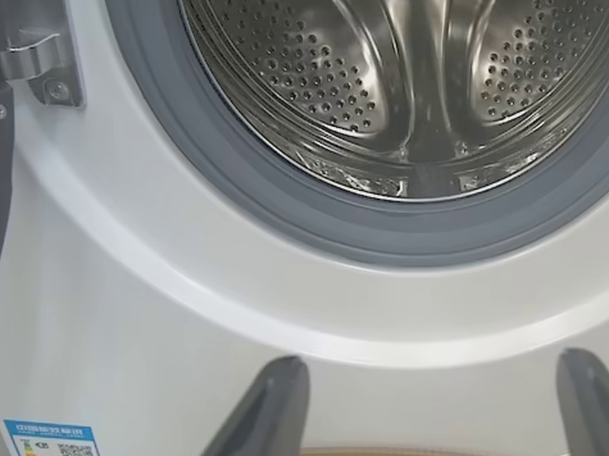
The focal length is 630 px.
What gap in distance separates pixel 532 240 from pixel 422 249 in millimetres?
75

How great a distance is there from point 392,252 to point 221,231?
112 millimetres

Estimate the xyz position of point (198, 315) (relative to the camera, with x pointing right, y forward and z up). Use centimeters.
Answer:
(-6.9, 44.9, -6.0)

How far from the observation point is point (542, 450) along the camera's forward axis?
49.4 cm

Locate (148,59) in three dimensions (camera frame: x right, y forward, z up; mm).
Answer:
(-82, 376, 91)

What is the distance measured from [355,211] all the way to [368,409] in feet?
0.524

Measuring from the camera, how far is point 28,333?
47.6 cm

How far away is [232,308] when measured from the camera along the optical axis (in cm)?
45.9

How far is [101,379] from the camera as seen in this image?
1.616ft

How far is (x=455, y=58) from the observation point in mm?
639

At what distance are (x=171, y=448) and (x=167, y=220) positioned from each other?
0.205 m

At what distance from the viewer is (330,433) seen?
0.503m

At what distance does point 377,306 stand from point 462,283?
0.063 m

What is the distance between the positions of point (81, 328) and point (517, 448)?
34.2cm

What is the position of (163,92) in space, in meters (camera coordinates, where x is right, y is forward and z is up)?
(-0.076, 0.386, 0.075)

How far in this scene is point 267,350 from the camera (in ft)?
1.505

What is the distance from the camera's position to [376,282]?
1.449 ft

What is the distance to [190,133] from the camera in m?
0.398
